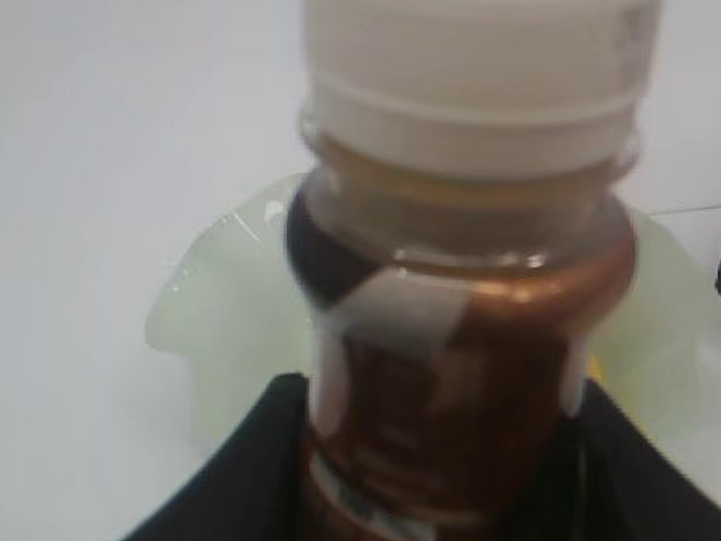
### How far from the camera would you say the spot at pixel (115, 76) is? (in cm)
66.5 cm

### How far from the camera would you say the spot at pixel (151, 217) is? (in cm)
47.8 cm

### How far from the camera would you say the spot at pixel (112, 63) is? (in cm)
68.9 cm

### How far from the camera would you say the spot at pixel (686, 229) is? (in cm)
44.2 cm

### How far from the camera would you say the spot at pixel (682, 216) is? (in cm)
45.3 cm

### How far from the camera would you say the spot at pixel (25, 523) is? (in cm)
30.3 cm

